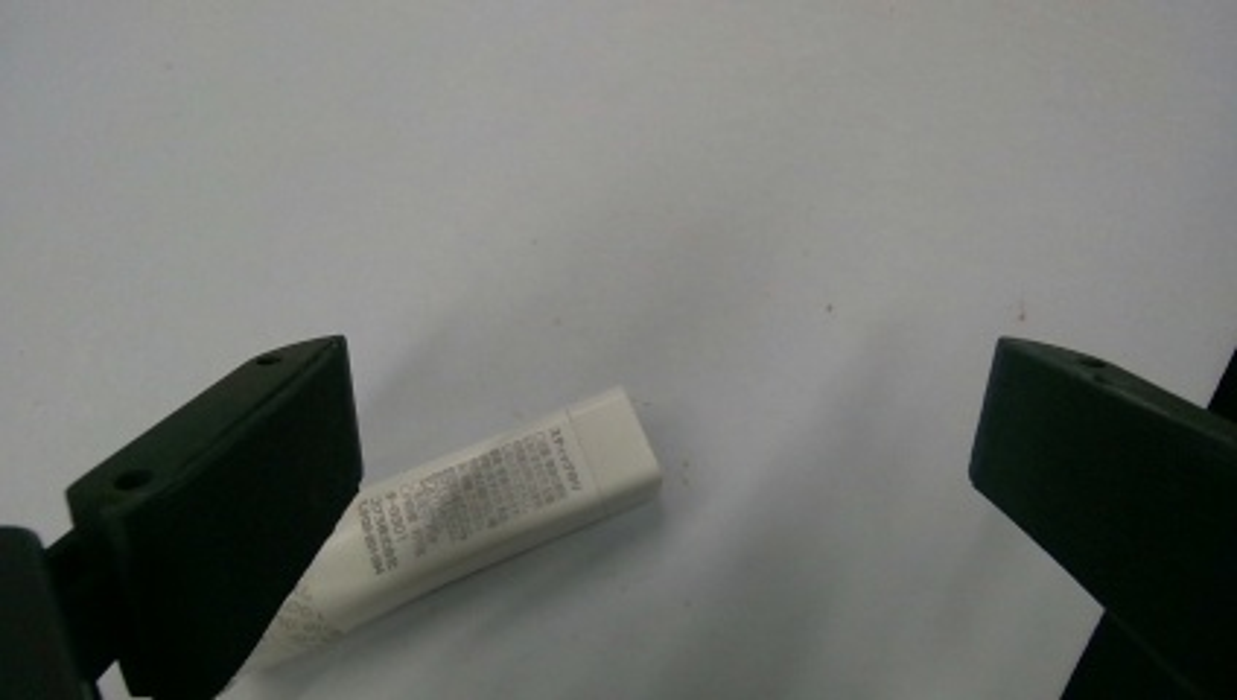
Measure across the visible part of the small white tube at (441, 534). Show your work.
True span ~ 2.1 cm
Edges: (412, 470), (460, 576)
Span in pixels = sqrt((460 - 412)**2 + (576 - 470)**2) = 116 px
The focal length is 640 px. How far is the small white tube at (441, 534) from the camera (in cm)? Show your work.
Depth = focal length * true span / span in pixels = 640 * 2.1 / 116 = 11.6 cm
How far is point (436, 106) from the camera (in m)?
0.174
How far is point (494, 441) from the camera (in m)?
0.118
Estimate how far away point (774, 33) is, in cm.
17.6
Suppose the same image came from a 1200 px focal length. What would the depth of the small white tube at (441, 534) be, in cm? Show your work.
Depth = focal length * true span / span in pixels = 1200 * 2.1 / 116 = 21.7 cm
